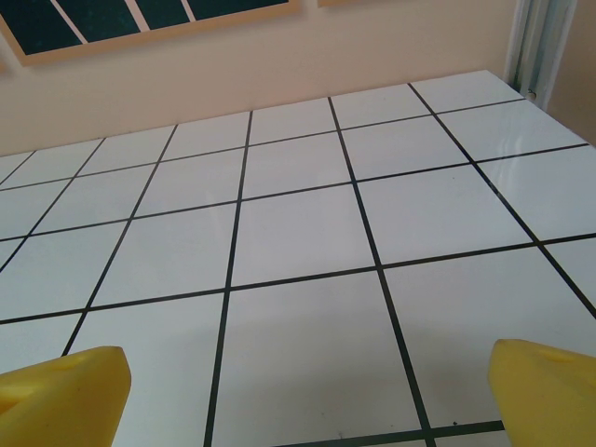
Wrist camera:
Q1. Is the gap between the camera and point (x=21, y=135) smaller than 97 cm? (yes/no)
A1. yes

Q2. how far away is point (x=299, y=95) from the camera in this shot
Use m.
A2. 0.464

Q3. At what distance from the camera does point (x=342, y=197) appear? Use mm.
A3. 299

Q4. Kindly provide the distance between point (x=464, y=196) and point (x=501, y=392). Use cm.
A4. 21.2

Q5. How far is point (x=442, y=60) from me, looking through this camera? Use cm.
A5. 44.5

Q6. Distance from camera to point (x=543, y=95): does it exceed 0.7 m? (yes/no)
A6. no

